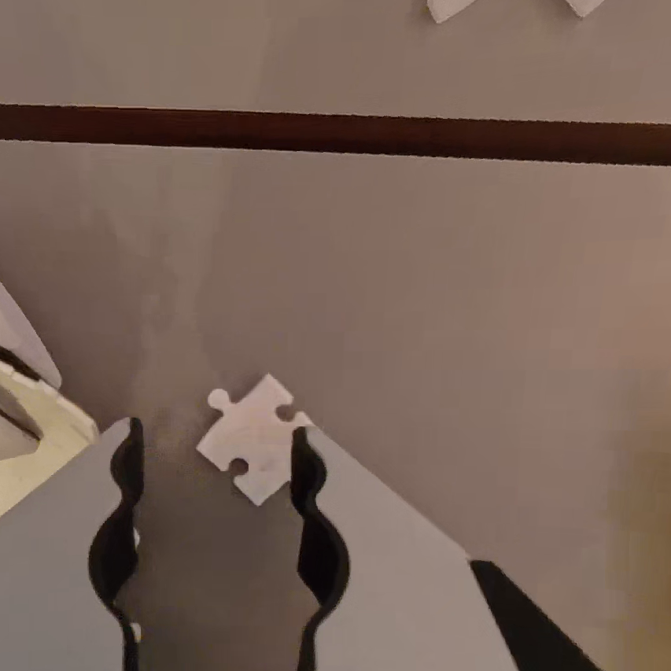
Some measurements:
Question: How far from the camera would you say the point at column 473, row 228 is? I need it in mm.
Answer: Estimated at 183 mm.

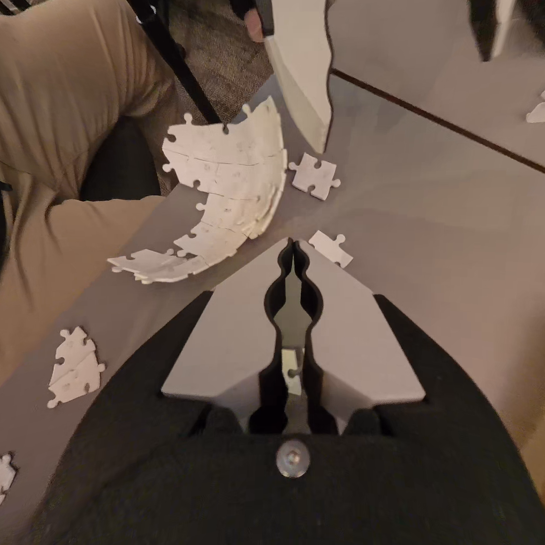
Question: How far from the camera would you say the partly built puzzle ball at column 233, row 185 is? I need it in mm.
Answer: Estimated at 202 mm.

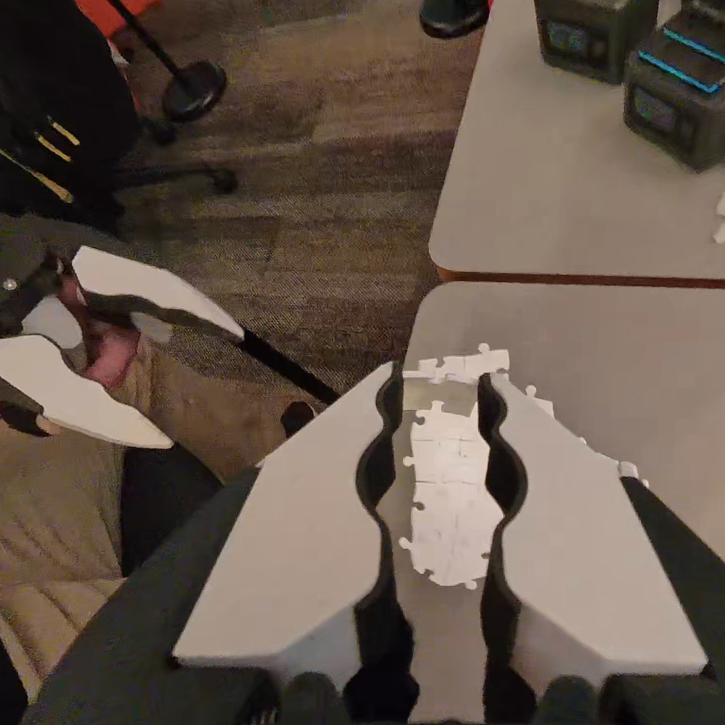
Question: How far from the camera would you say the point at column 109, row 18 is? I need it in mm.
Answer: Estimated at 2232 mm.

